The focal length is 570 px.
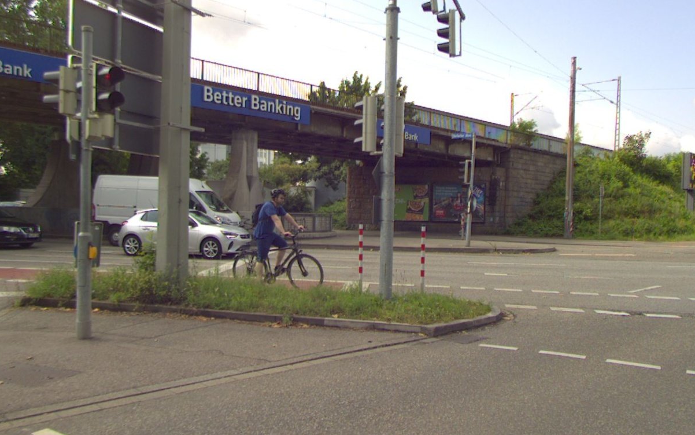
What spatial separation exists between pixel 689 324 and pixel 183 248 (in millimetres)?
12449

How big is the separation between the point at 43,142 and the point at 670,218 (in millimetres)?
44106

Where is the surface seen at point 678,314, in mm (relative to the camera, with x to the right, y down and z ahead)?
(5122, 1440, 9119)

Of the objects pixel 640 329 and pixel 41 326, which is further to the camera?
pixel 640 329

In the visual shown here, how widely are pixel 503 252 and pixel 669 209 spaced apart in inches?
1123

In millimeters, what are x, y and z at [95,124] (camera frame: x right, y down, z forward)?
(-3641, -1284, 8149)

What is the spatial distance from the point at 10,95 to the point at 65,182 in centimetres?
2418

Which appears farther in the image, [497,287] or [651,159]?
[651,159]

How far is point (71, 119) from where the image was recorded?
21.7 ft

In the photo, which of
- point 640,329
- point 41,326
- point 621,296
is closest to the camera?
point 41,326

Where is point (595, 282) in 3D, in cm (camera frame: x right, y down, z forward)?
(541, 138, 1277)

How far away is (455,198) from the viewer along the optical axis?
4128cm

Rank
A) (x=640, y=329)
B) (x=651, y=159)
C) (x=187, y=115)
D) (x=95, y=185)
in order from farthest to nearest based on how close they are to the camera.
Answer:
(x=651, y=159) > (x=187, y=115) > (x=95, y=185) > (x=640, y=329)

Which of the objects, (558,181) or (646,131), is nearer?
(558,181)

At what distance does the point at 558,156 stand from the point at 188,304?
43.2m

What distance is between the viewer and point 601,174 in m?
44.9

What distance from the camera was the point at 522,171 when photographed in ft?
140

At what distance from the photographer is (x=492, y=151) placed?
1643 inches

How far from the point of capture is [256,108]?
83.7ft

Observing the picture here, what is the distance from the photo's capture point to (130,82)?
8.66 meters

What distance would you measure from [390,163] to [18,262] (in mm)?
31457

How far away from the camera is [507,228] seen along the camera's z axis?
4077 centimetres

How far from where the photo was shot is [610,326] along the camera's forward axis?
7.91 metres
